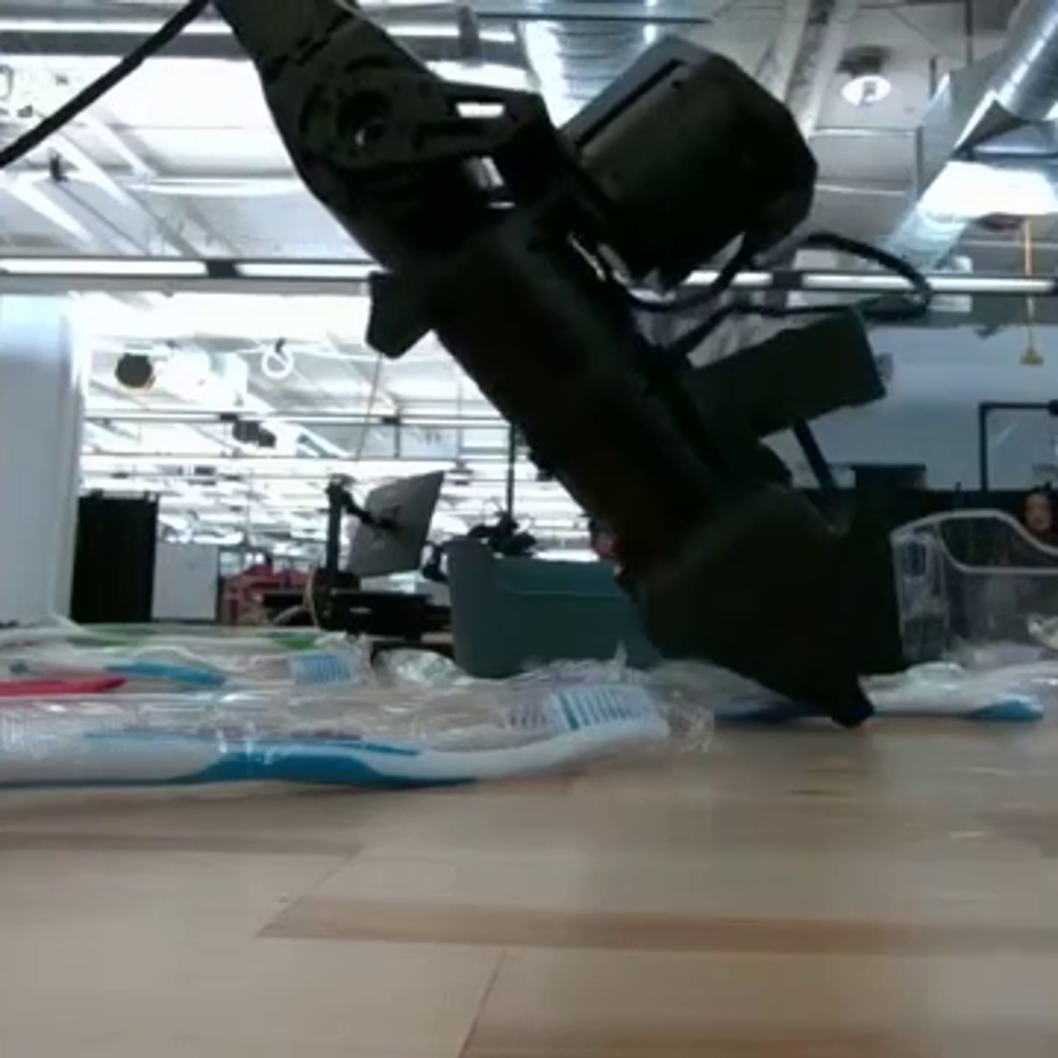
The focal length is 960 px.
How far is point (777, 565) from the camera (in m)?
0.247
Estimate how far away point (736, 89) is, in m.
0.302
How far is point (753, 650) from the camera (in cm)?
31.7
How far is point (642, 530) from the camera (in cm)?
31.7
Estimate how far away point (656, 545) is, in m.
0.273
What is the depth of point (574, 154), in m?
0.311
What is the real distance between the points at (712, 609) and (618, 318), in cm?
11.3
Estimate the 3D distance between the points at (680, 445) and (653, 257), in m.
0.068
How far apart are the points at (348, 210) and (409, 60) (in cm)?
5.3
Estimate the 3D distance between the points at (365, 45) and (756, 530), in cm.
20.9
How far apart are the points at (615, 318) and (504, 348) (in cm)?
3.8
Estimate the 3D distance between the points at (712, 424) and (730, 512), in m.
0.065
